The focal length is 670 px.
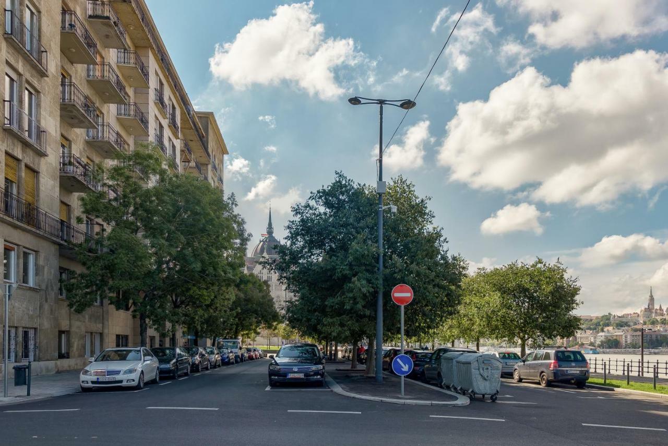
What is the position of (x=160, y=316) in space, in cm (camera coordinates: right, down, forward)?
(-805, 435, 3100)

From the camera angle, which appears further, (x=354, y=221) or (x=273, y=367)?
(x=354, y=221)

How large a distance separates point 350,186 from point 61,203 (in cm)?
1491

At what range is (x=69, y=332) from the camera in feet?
108

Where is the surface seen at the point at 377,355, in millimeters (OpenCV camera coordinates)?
(1440, 4444, 22344)

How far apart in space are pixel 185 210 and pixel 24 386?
12114mm

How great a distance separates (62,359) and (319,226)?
15.5m

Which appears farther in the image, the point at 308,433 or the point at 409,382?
the point at 409,382

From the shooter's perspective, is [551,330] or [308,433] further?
[551,330]

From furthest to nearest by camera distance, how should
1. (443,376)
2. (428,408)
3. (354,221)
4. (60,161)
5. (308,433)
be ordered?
(60,161) → (354,221) → (443,376) → (428,408) → (308,433)

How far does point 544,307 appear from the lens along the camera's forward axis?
134ft

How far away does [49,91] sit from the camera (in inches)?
1133

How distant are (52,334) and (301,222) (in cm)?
1220

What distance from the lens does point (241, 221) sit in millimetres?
36500

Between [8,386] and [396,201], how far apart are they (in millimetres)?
16463

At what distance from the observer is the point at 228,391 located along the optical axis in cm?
1955

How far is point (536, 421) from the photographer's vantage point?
43.3 feet

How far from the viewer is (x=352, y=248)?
908 inches

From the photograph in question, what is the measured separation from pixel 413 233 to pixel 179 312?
518 inches

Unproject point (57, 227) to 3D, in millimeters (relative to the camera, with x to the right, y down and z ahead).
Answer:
(-12365, 198, 29828)

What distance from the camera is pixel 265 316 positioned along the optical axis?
2530 inches

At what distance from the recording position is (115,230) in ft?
93.6

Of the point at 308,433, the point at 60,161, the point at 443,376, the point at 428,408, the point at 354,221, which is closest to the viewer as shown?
the point at 308,433
